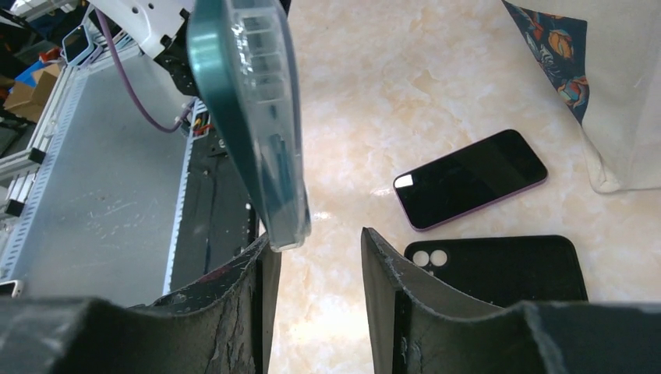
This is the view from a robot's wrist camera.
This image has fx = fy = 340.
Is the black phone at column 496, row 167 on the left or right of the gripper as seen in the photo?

right

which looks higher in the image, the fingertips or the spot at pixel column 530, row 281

the fingertips

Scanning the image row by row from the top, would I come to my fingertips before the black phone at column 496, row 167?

no

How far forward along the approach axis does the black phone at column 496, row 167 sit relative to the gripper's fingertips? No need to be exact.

0.17 meters

